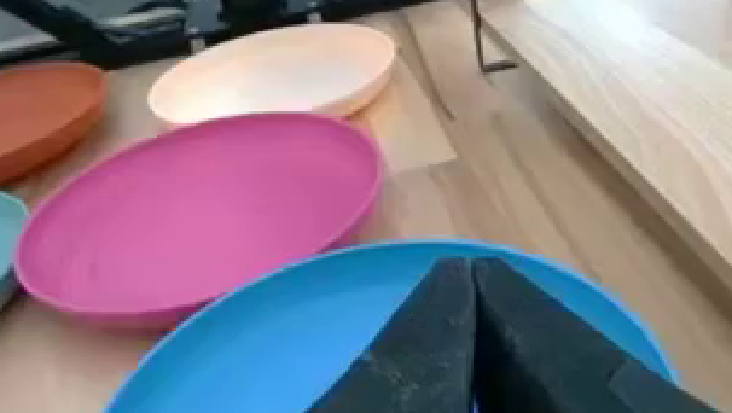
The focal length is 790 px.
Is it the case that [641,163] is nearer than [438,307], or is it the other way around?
[438,307]

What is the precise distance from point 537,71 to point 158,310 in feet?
0.801

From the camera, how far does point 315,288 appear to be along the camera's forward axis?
343mm

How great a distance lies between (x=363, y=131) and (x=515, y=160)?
93mm

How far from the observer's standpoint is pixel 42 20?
2.290 feet

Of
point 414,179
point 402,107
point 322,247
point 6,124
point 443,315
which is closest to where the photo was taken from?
point 443,315

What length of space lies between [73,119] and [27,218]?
10.7 cm

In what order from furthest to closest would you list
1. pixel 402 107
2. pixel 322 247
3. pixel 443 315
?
pixel 402 107 → pixel 322 247 → pixel 443 315

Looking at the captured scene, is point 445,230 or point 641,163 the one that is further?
point 445,230

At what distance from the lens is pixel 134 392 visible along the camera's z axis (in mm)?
297

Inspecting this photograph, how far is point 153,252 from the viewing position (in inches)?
17.31

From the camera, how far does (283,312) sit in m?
0.338

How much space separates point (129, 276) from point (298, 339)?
0.131 metres

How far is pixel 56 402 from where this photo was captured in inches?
13.76

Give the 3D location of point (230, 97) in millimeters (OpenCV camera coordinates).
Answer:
(-104, -85, 610)

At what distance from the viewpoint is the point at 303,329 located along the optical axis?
0.335 meters

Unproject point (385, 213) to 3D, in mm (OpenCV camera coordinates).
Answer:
(11, 3, 430)

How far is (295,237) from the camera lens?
42.3cm

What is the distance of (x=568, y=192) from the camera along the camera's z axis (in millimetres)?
414

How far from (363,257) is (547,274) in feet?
0.262

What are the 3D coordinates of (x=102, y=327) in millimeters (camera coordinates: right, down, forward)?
(-127, 58, 390)

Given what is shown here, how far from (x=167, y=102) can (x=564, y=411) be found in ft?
1.906

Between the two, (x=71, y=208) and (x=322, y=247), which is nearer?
(x=322, y=247)
